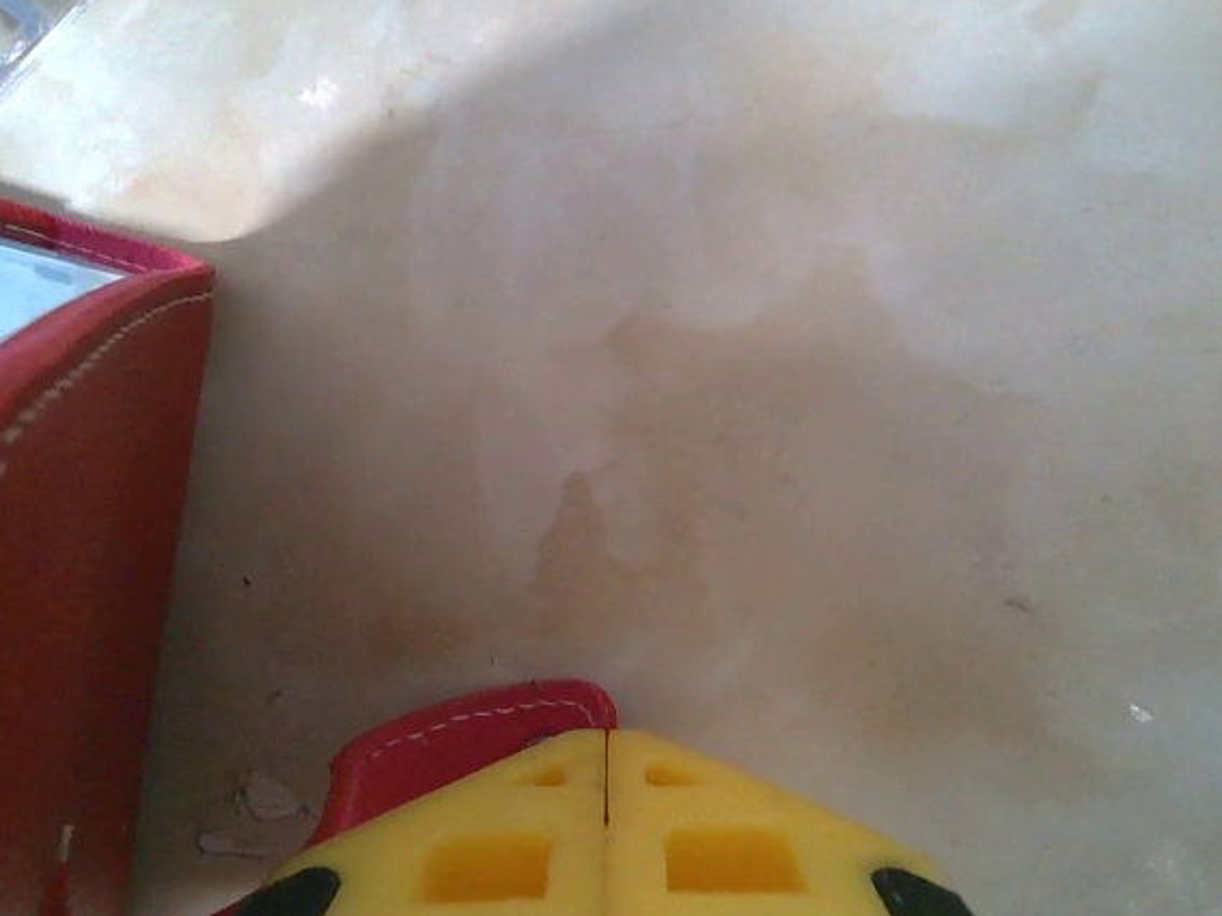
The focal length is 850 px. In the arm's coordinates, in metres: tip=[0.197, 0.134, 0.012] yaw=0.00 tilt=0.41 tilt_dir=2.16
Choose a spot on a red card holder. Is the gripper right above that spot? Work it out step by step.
Red card holder: pixel (50, 440)
Where the gripper would land: (619, 754)
Error right in the image ≈ -0.037 m
Error up in the image ≈ 0.039 m
Image right, in the arm's axes = (cos(yaw), sin(yaw)) = (cos(0.00), sin(0.00)) = (1.000, 0.000)
Image up, in the arm's axes = (-sin(yaw), cos(yaw)) = (0.000, 1.000)
Move = error right × image right + error up × image up = -0.037 × (1.000, 0.000) + 0.039 × (0.000, 1.000) = (-0.037, 0.039) m
Target = tip + move = (0.197, 0.134) + (-0.037, 0.039) = (0.160, 0.173) m
Length of the move = √((-0.037)² + 0.039²) = 0.054 m
Lined up (within 0.02 m)? 0.054 ≥ 0.02, so no
